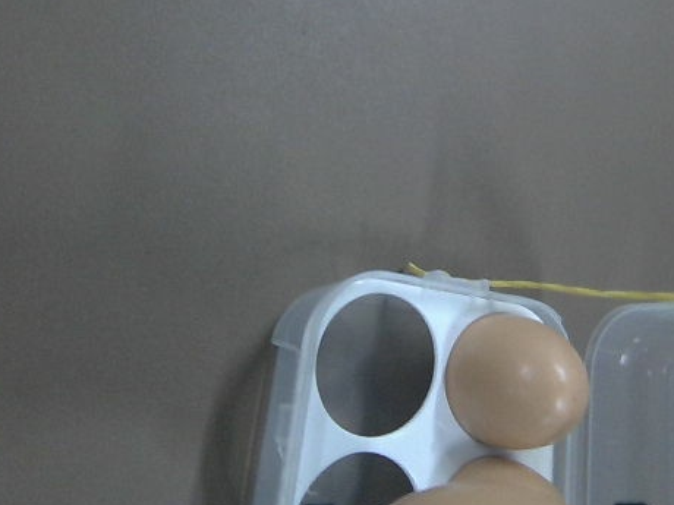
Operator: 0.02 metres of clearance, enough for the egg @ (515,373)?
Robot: No
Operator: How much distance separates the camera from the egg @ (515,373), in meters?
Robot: About 0.208 metres.
